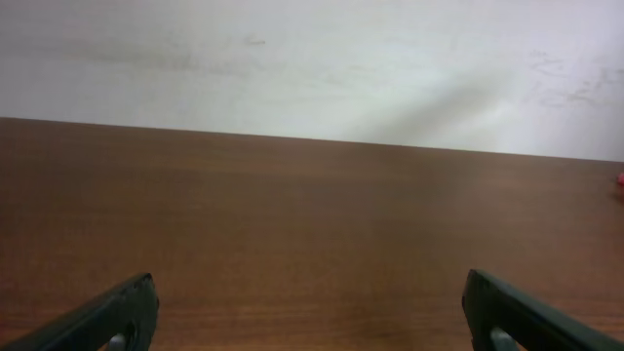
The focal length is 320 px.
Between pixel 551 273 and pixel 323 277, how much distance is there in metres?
0.27

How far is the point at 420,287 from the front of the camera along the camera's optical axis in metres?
0.33

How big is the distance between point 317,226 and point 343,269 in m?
0.07

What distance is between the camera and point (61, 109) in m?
0.57

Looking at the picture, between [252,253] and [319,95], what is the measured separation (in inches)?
14.13

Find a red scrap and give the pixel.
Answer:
(621, 185)

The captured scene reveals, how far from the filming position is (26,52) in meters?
0.52

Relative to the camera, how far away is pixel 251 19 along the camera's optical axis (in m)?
0.53

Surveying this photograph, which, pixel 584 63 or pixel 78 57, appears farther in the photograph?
pixel 584 63

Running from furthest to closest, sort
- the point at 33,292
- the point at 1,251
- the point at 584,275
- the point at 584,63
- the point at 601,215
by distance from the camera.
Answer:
1. the point at 584,63
2. the point at 601,215
3. the point at 584,275
4. the point at 1,251
5. the point at 33,292

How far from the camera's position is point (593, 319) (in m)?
0.31

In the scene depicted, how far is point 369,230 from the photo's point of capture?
40.2 cm

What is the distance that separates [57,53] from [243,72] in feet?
1.01

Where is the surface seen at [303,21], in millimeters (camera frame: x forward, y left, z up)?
(539, 17, 264)

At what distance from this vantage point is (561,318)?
0.211 ft

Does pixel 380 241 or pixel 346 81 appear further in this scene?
pixel 346 81

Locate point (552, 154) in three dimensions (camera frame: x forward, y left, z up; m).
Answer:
(0.708, -0.539, 0.049)

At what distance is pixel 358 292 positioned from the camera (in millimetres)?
312
